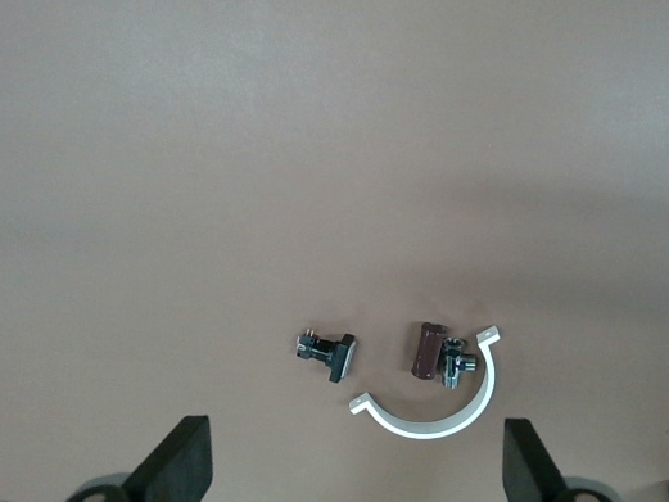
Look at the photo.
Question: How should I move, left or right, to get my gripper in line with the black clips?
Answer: left

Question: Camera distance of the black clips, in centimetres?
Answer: 57.5 cm

